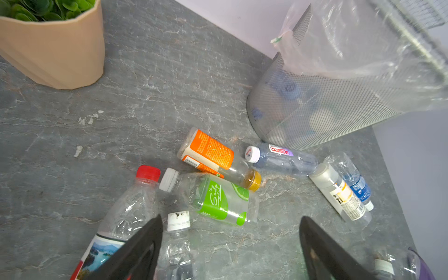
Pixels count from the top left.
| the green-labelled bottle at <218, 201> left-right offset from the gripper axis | 1.1 cm to the left |
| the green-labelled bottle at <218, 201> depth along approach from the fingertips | 11.0 cm |
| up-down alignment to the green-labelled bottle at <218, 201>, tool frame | 9.8 cm down |
